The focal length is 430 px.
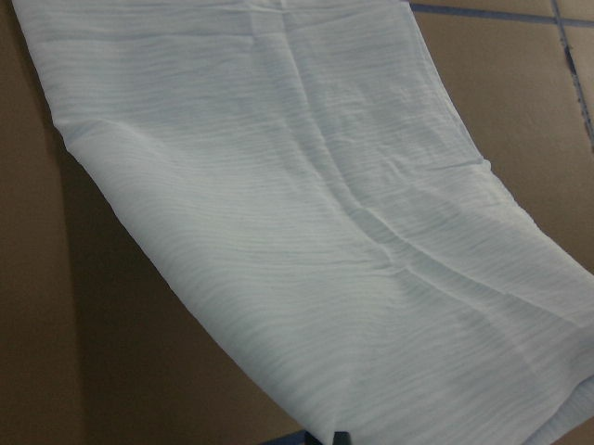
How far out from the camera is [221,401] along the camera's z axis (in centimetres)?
31.1

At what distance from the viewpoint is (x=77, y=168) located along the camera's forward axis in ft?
0.99

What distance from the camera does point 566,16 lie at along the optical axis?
22.52 inches

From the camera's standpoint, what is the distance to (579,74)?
55.8 centimetres

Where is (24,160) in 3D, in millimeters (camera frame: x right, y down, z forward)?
(-187, -44, 295)

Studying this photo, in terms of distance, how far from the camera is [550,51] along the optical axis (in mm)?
545

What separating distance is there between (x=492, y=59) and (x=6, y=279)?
0.52 metres

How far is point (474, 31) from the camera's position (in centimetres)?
49.6

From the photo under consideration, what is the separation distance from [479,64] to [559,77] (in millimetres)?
133

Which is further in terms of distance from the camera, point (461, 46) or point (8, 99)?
point (461, 46)

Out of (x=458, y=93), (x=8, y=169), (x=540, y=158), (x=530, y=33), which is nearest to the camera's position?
(x=8, y=169)

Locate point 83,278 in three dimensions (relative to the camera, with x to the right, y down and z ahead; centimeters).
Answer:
(-14.6, 3.7, 29.4)

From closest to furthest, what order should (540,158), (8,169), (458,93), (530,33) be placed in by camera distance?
(8,169) < (458,93) < (540,158) < (530,33)

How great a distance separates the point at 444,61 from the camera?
1.519ft

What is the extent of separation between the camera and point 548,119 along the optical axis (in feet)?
1.70

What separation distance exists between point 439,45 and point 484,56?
0.07m

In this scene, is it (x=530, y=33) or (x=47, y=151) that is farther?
(x=530, y=33)

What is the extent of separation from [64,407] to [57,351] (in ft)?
0.12

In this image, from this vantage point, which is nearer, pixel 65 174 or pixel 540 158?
pixel 65 174

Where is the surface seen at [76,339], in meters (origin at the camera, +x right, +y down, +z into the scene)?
(-0.146, 0.076, 0.285)

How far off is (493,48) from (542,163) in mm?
146

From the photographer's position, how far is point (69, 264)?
0.29 meters

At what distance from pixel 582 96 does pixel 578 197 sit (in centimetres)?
14.2
